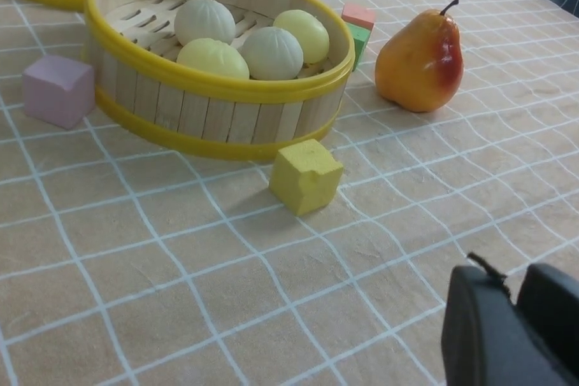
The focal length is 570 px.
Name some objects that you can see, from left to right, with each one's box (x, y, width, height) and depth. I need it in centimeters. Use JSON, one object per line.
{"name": "purple block", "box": [22, 55, 73, 74], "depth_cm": 39.1}
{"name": "yellow block", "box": [269, 139, 74, 77], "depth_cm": 38.6}
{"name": "red block", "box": [341, 3, 34, 28], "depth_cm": 61.3}
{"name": "green block", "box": [345, 22, 26, 50], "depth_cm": 58.8}

